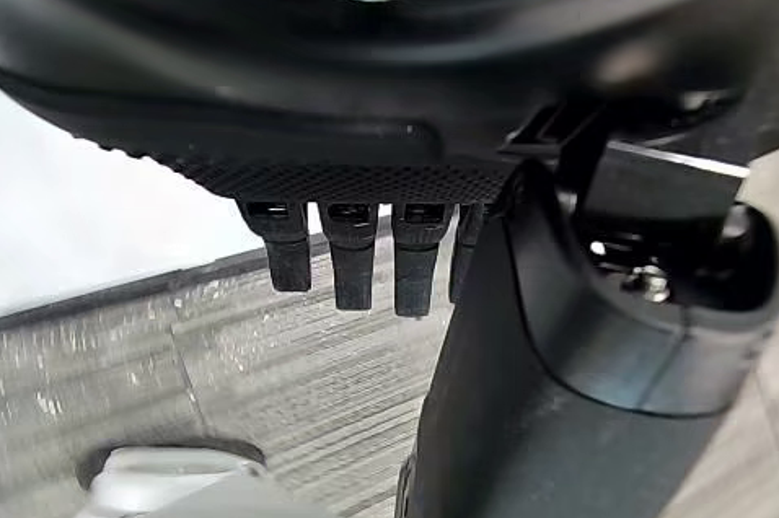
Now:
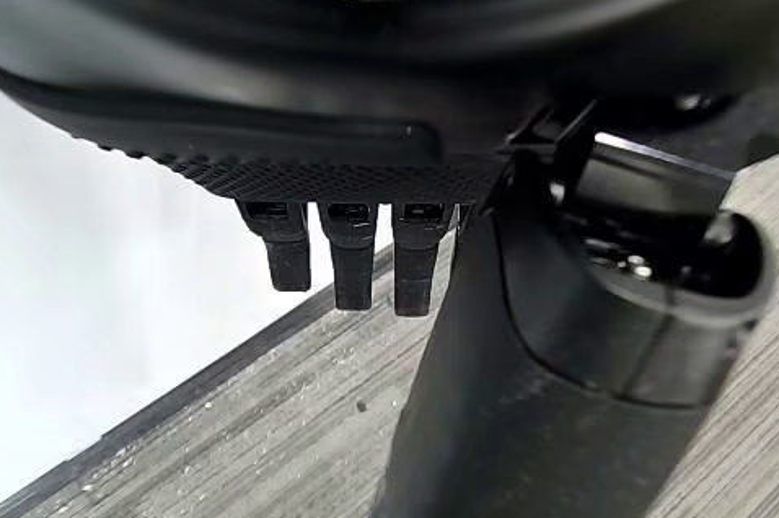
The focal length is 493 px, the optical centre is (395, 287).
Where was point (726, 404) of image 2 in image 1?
hidden
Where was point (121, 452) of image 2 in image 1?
[214, 283]
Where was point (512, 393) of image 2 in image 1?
on the gripper
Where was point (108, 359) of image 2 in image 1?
hidden
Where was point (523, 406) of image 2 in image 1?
on the gripper
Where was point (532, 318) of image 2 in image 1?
on the gripper
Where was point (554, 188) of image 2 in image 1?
on the gripper
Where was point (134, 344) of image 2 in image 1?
hidden
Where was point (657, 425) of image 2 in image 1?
on the gripper
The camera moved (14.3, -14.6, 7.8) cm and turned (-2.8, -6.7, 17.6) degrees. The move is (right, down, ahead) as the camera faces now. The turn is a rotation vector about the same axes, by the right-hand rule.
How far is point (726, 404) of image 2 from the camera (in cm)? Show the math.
Same point in image 1: hidden, so can't triangulate
Estimated depth ≈ 60.9 cm
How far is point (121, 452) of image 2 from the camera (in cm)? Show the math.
Same point in image 1: (214, 283)
Lens distortion: small
Without the rotation = (214, 283) rotated by (2.8, 6.7, -17.6) degrees = (280, 304)
Disparity in x = 280 - 121 = 159 px
Pixels from centre = 280 - 395 = -115 px
Depth = (focal length · move right - pixels from centre · move ahead) / disparity = (493 · 14.3 - (-115) · 7.8) / 159 = (7049.9 - (-897)) / 159 = 7946.9 / 159 = 50.0 cm
